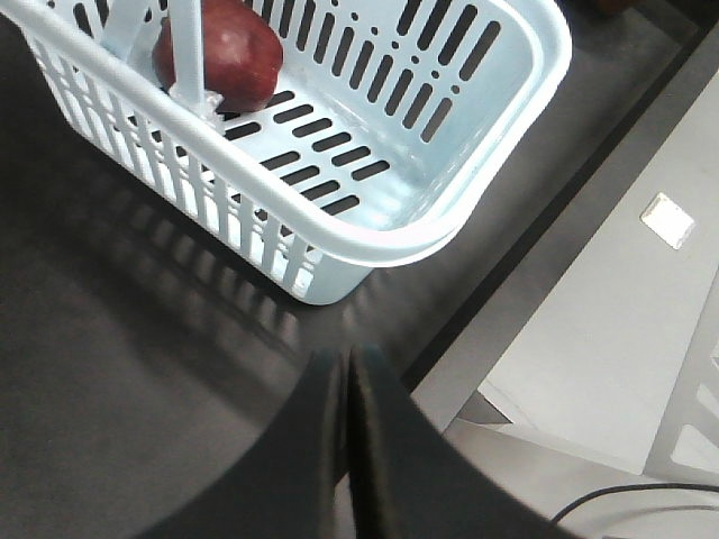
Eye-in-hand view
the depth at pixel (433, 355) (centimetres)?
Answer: 34.9 centimetres
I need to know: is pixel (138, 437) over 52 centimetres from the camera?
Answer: nope
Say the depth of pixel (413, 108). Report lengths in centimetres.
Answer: 40.9 centimetres
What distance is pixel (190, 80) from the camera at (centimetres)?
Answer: 21.5 centimetres
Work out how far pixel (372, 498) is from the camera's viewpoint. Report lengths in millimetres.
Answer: 77 millimetres
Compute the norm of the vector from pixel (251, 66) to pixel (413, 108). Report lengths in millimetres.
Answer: 123 millimetres
